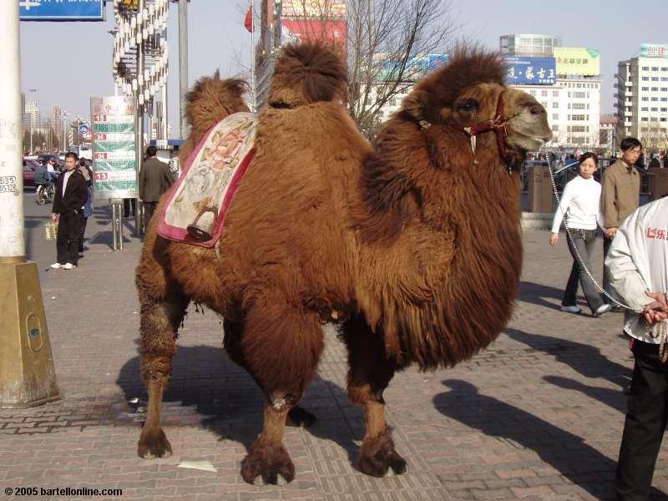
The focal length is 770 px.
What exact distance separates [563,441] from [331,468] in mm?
1842

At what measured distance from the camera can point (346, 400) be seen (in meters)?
6.85

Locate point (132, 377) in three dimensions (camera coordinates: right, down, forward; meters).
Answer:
(-2.02, 1.27, 7.73)

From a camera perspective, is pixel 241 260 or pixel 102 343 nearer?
pixel 241 260

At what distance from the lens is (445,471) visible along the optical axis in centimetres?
515

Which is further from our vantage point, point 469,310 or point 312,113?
point 312,113

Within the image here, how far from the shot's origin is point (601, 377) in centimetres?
765

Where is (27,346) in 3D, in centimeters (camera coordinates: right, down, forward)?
(-258, 81, 651)

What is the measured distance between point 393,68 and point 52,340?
1149cm

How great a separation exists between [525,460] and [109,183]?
1670 centimetres

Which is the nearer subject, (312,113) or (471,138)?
(471,138)

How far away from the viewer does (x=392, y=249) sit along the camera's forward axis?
4348 mm

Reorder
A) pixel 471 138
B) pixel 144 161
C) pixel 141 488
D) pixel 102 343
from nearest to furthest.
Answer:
pixel 471 138, pixel 141 488, pixel 102 343, pixel 144 161

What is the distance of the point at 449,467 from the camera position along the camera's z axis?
17.2ft

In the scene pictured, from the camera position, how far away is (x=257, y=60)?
19.1 meters

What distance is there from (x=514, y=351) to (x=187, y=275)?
190 inches

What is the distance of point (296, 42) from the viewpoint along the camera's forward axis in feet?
18.0

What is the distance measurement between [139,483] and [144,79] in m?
20.8

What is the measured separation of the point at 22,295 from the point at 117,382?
1422mm

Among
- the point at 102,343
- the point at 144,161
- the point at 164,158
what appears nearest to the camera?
the point at 102,343

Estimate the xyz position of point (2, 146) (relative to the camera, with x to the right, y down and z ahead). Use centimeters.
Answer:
(-284, -89, 659)

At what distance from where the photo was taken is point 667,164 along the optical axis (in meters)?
45.8

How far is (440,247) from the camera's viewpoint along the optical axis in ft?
13.8
